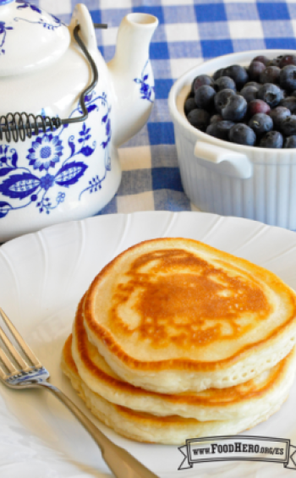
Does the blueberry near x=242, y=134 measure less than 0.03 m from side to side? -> Yes
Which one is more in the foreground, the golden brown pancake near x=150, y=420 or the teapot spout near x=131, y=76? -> The golden brown pancake
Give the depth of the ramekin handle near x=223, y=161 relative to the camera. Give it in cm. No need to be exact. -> 42 cm
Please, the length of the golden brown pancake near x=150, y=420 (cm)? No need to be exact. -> 9 cm
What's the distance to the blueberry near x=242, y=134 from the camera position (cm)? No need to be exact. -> 42 cm
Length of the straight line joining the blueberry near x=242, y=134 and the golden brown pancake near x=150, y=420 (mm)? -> 176 mm
